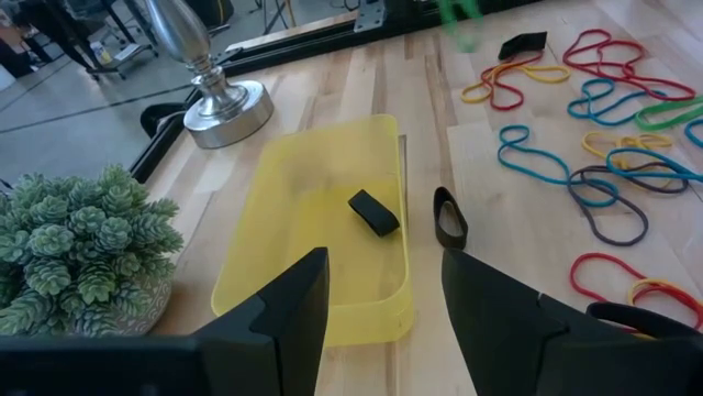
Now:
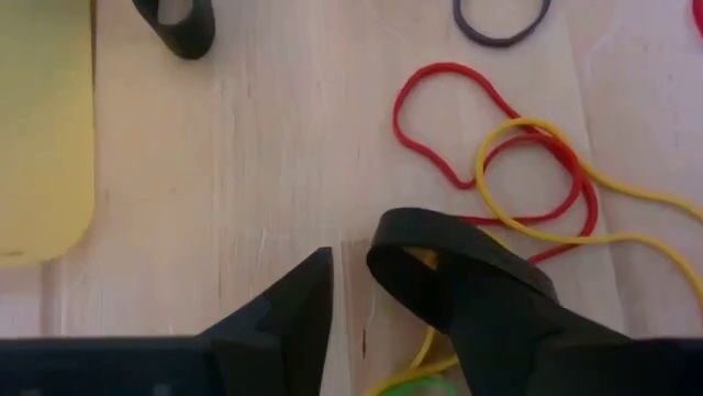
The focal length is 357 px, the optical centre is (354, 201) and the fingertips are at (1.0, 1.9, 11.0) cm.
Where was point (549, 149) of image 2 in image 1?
[671, 294]
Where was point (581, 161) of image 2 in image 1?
[698, 301]
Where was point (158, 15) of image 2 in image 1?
[446, 231]
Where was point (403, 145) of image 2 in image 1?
[579, 292]
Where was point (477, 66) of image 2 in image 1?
[613, 254]
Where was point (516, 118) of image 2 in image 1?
[644, 278]
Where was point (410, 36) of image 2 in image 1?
[570, 241]
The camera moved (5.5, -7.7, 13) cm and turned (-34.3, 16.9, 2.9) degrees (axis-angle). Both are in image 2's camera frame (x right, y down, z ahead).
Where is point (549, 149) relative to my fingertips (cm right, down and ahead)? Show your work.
Same point in image 1: (671, 294)
Lens distortion: small
Without the rotation = (671, 294) rotated by (34.3, -16.9, -2.9) degrees = (524, 63)
Disparity in y = 63 - 149 = -86 px
Pixels from centre = 63 - 201 = -138 px
Depth = (focal length × move down - pixels from centre × move ahead) / disparity = (357 × (-7.7) - (-138) × 13) / (-86) = (-2748.9 - (-1794)) / (-86) = -954.9 / (-86) = 11.1 cm
Right of the camera = (x - centre x) × depth / focal length = (549 - 354) × 11.1 / 357 = 6.1 cm
Down from the camera = (y - centre y) × depth / focal length = (149 - 201) × 11.1 / 357 = -1.6 cm
From the fingertips = (right, down, depth) - fingertips = (6.1, -1.6, 11.1) - (1.0, 1.9, 11.0) = (5.1, -3.5, 0.1) cm
Between the fingers? no
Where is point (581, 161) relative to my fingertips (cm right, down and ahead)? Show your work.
Same point in image 1: (698, 301)
Lens distortion: small
Without the rotation = (698, 301) rotated by (34.3, -16.9, -2.9) degrees = (541, 68)
Disparity in y = 68 - 161 = -93 px
Pixels from centre = 68 - 201 = -133 px
Depth = (focal length × move down - pixels from centre × move ahead) / disparity = (357 × (-7.7) - (-133) × 13) / (-93) = (-2748.9 - (-1729)) / (-93) = -1019.9 / (-93) = 11.0 cm
Right of the camera = (x - centre x) × depth / focal length = (581 - 354) × 11.0 / 357 = 7.0 cm
Down from the camera = (y - centre y) × depth / focal length = (161 - 201) × 11.0 / 357 = -1.2 cm
From the fingertips = (right, down, depth) - fingertips = (7.0, -1.2, 11.0) - (1.0, 1.9, 11.0) = (6.0, -3.1, 0.0) cm
Between the fingers? no
